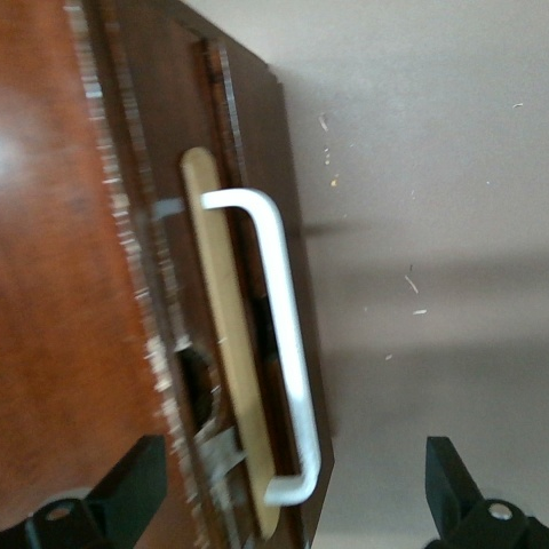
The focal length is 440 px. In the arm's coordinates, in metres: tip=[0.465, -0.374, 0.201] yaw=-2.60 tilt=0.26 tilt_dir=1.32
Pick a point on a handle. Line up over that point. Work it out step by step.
Handle: at (287, 491)
Going straight down, the gripper lands at: (359, 287)
Error right in the image ≈ -0.017 m
Error up in the image ≈ -0.056 m
Image right, in the arm's axes = (cos(yaw), sin(yaw)) = (cos(-2.60), sin(-2.60)) = (-0.857, -0.516)
Image up, in the arm's axes = (-sin(yaw), cos(yaw)) = (0.516, -0.857)
Move = error right * image right + error up * image up = -0.017 * (-0.857, -0.516) + (-0.056) * (0.516, -0.857) = (-0.014, 0.057) m
New position = tip + move = (0.465, -0.374) + (-0.014, 0.057) = (0.451, -0.317) m
Distance to move = sqrt((-0.014)^2 + 0.057^2) = 0.059 m
Already lined up (within 0.02 m)? 0.059 >= 0.02, so no
